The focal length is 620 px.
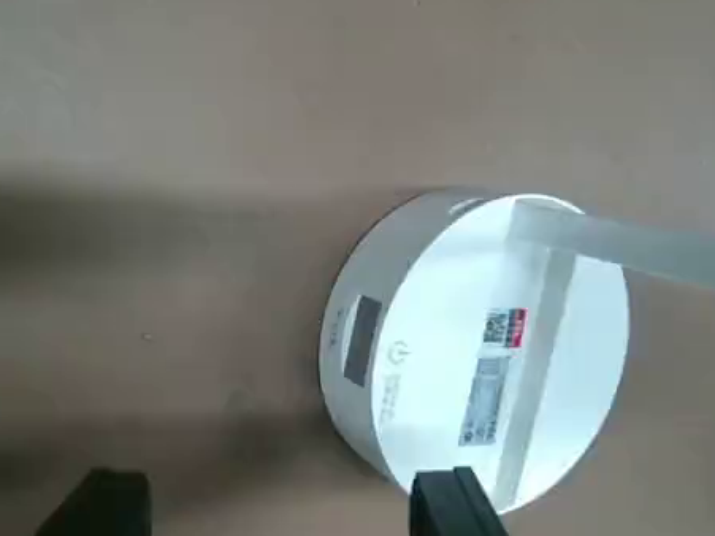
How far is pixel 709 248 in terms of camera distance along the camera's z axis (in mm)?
148

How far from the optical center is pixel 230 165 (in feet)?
0.631

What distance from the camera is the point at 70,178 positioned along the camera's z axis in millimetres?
170

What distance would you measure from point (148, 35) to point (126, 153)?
0.112 ft

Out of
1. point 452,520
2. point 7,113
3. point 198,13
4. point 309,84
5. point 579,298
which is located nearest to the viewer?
point 452,520

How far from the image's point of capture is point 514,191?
0.252 m

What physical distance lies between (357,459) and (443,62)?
5.95 inches

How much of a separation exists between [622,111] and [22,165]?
239mm

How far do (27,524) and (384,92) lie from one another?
0.593ft

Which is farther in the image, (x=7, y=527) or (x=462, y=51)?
(x=462, y=51)

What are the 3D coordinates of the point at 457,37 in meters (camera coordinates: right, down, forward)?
(0.036, -0.084, 0.227)

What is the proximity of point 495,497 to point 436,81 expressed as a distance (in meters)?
0.155

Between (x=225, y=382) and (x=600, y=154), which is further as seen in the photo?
(x=600, y=154)

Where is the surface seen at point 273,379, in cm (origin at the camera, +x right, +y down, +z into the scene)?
(-2.9, 3.9, 21.1)

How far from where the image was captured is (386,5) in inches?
8.29

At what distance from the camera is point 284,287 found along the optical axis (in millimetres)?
208

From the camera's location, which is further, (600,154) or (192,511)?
(600,154)

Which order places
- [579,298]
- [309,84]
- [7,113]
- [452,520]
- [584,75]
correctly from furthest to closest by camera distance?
[584,75]
[579,298]
[309,84]
[7,113]
[452,520]

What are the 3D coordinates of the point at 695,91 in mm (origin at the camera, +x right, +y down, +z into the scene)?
(158, -83, 297)

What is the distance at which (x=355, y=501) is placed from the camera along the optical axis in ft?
0.777

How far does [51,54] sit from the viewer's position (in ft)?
0.535

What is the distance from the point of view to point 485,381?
22.5cm

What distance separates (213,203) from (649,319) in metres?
0.226
